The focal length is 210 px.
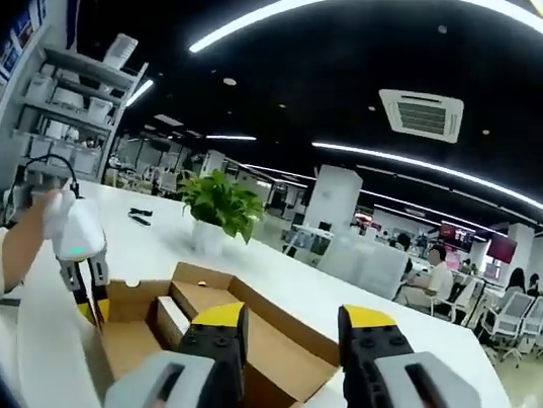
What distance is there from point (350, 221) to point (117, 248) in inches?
197.92

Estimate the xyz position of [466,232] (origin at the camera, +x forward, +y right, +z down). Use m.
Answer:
(2.070, 2.767, 0.383)

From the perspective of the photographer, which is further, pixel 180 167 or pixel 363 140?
pixel 180 167

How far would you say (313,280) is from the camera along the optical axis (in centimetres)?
89.2

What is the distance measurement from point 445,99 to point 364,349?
234.2 cm

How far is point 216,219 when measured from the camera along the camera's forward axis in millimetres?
765

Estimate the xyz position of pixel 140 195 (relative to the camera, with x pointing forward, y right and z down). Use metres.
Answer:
(1.462, -1.045, -0.071)

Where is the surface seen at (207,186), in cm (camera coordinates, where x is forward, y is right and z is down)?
(75.1, -23.1, -6.3)

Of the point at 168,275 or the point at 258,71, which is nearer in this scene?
the point at 168,275

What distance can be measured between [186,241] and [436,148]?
3.25 metres

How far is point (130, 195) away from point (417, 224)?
496.0 centimetres

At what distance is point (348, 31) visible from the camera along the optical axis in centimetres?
137.2

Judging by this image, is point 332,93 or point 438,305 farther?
point 332,93

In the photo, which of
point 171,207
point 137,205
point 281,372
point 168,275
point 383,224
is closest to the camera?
point 281,372

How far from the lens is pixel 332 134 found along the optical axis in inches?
139.09

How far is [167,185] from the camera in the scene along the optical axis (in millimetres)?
5121

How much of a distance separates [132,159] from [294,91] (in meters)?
4.50

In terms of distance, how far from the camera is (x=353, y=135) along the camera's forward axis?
3.25 metres

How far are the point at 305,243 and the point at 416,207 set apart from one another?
262.7 cm

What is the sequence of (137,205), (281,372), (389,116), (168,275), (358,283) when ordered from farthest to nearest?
(389,116), (137,205), (358,283), (168,275), (281,372)

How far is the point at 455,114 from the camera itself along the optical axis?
1438mm

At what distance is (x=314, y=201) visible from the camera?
17.295ft

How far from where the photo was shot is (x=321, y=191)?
206.55 inches
